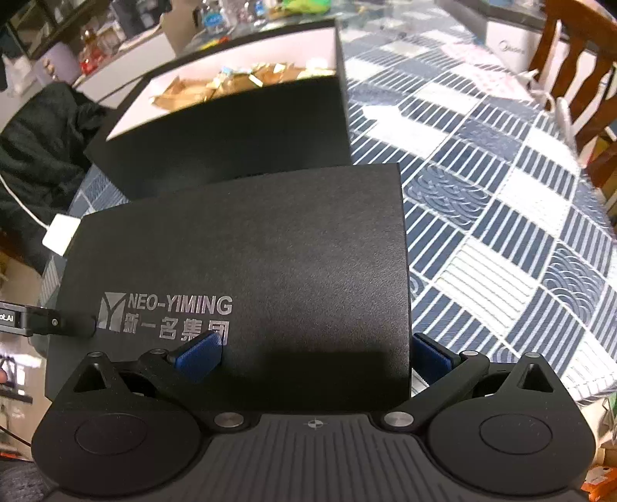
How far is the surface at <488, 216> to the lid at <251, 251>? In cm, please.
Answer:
22.9
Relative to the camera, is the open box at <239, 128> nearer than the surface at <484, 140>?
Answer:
yes
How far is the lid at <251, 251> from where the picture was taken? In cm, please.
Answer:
15.7
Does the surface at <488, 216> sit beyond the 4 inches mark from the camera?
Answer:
yes
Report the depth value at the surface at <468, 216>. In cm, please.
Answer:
25.2
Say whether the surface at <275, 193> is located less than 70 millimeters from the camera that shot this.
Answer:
no
